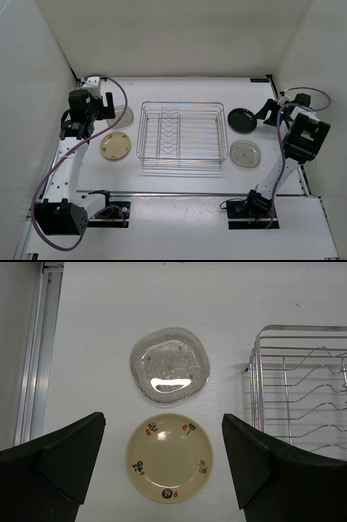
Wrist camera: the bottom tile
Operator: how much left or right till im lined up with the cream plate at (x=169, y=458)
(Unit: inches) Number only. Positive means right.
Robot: 0.2
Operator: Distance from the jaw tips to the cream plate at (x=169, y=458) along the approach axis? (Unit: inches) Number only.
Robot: 2.7
